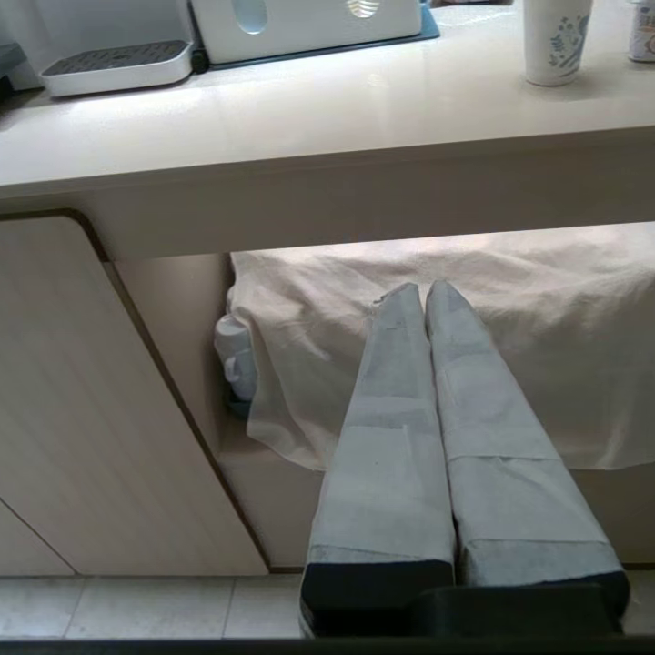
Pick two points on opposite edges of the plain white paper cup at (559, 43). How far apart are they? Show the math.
True size: about 5.6 cm
Endpoints: (524, 43), (584, 43)
Apparent size = 584 - 524 = 60 px
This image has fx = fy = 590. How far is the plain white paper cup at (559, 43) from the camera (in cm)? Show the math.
Distance = focal length * true size / apparent size = 590 * 5.6 / 60 = 55.1 cm
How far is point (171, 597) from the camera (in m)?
1.191
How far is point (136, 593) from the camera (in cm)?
120.8
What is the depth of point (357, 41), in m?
0.752
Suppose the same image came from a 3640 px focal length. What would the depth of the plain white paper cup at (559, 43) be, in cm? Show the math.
Distance = focal length * true size / apparent size = 3640 * 5.6 / 60 = 339.7 cm
